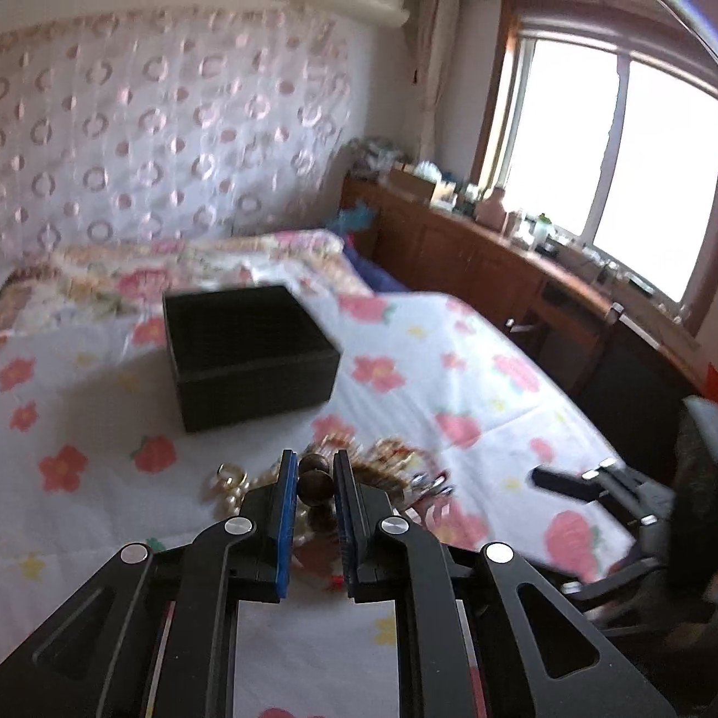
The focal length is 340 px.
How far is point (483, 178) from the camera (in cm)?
159.2
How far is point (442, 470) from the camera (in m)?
0.260
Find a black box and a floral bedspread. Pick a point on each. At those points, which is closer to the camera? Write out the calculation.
Black box: pixel (247, 352), depth ≈ 33.0 cm
Floral bedspread: pixel (75, 459), depth ≈ 20.7 cm
Compare the depths: 20.7 < 33.0
Answer: floral bedspread
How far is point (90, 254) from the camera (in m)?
1.033
